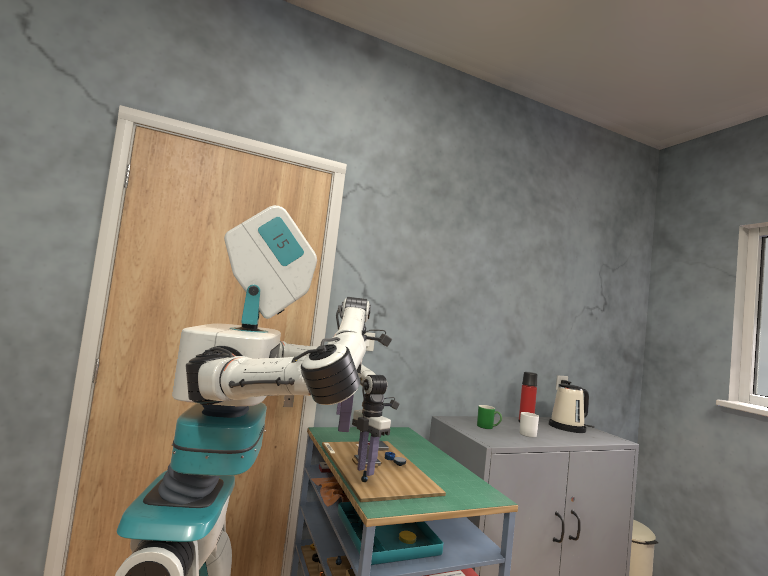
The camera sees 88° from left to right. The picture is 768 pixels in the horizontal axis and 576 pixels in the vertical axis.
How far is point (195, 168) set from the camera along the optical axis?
5.291 feet

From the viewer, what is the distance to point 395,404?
1.28 metres

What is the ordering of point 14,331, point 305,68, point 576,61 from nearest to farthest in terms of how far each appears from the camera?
point 14,331
point 305,68
point 576,61

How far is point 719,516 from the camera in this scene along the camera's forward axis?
213.0cm

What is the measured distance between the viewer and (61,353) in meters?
1.44

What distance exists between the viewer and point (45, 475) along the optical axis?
55.68 inches

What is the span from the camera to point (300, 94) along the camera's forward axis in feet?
5.83

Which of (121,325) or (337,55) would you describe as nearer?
(121,325)

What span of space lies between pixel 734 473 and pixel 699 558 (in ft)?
1.74

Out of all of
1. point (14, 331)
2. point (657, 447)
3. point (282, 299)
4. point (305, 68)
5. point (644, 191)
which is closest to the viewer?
point (282, 299)

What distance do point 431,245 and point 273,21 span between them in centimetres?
122.5

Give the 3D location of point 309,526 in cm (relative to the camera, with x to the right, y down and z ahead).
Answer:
(-29.0, 92.7, 154.7)

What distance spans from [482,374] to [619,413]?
1093 millimetres

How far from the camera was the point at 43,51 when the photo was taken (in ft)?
4.68

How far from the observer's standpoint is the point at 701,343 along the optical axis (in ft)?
7.60

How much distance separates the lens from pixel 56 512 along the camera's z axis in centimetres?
141.4

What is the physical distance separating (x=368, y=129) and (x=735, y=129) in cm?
215.0

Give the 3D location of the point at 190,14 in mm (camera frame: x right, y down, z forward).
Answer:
(-784, -1108, 1611)

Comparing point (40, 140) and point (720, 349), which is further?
point (720, 349)

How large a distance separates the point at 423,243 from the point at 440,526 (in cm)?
122.2

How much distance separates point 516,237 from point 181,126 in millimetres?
1714

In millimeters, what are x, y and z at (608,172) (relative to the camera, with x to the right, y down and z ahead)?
(1417, -729, 2510)

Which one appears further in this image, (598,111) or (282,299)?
(598,111)
